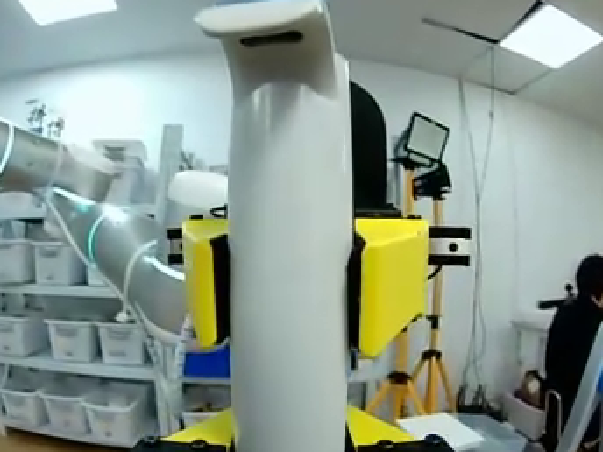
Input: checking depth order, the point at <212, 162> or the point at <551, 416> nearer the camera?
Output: the point at <551, 416>
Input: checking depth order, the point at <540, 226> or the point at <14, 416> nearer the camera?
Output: the point at <14, 416>
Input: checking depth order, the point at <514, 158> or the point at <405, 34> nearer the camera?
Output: the point at <405, 34>
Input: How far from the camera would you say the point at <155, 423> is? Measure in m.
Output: ~1.77 meters
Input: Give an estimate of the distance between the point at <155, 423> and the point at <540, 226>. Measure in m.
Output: ~3.18 meters
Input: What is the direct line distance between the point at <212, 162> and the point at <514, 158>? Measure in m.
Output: ~2.34 meters
